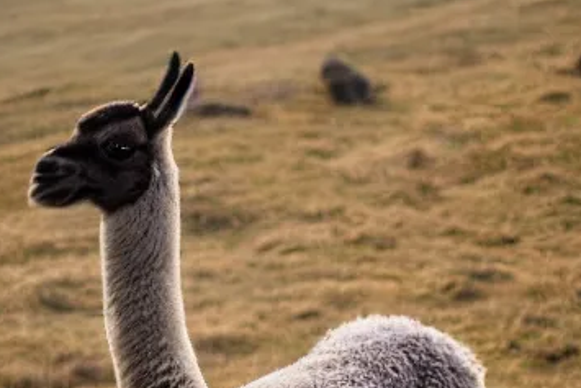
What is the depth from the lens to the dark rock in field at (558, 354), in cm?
931.2
